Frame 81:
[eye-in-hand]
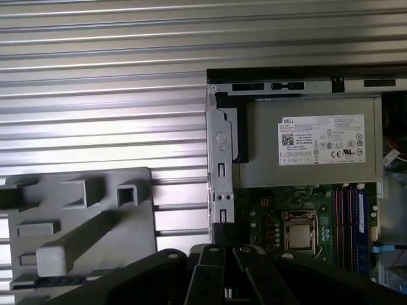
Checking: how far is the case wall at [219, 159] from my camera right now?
About 20.7 cm.
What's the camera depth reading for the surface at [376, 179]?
About 22.3 cm.
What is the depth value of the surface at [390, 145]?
About 33.3 cm.
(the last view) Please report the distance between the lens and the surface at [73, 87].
About 37.5 cm.
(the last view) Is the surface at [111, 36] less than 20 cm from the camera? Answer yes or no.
No.
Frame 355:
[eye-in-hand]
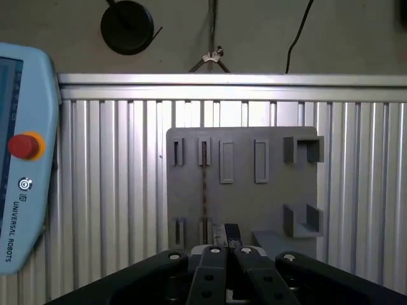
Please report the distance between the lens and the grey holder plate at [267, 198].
About 34.4 cm.
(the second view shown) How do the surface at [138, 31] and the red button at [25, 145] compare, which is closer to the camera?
The red button at [25, 145].
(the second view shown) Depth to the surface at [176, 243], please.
About 32.8 cm.
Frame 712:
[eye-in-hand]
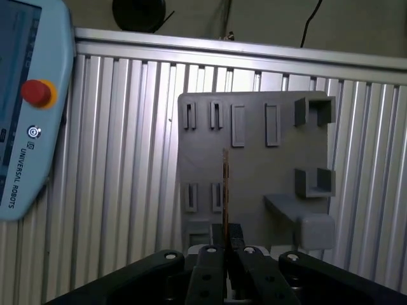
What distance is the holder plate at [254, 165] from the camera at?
About 34.8 cm.
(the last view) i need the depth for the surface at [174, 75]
About 35.1 cm.
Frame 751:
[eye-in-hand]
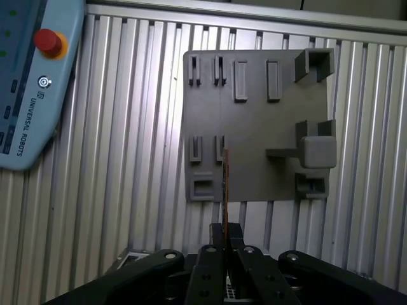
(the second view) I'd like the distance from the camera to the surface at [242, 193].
About 34.4 cm.
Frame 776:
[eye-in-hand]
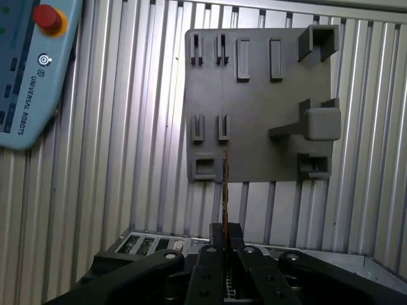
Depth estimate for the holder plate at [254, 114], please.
About 35.3 cm.
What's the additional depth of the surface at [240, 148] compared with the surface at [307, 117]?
About 13.4 cm.
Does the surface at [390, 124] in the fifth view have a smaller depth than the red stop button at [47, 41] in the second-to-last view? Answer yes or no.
No.
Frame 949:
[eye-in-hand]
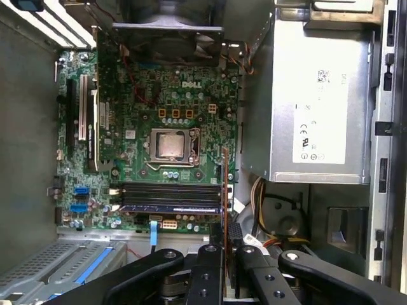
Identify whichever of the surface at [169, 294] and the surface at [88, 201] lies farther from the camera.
The surface at [88, 201].
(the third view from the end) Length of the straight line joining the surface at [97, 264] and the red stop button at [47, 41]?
About 30.5 cm.
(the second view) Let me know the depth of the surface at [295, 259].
About 10.3 cm.
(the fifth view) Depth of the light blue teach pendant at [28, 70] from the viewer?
About 32.0 cm.
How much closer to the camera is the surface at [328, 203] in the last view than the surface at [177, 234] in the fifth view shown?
5.9 cm.
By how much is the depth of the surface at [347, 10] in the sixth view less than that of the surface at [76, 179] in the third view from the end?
17.2 cm.
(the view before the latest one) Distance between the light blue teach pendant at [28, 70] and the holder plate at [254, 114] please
About 30.3 cm.
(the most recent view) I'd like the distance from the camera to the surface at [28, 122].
About 29.2 cm.
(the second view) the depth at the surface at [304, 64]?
About 112.7 cm.
